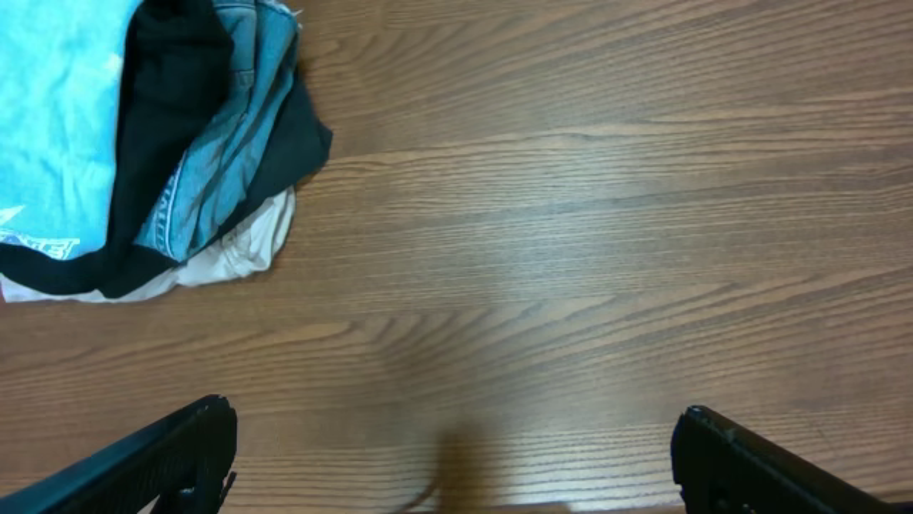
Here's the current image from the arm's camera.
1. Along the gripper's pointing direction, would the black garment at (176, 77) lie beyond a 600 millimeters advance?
nope
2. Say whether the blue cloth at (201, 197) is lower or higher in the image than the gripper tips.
higher
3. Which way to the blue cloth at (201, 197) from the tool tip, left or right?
left
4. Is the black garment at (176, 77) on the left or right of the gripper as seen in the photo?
left
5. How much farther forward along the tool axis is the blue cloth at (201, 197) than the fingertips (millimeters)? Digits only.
272
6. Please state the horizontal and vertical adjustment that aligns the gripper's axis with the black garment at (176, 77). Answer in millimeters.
left: 180 and up: 46
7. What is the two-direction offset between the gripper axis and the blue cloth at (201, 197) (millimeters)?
left: 200 and down: 44
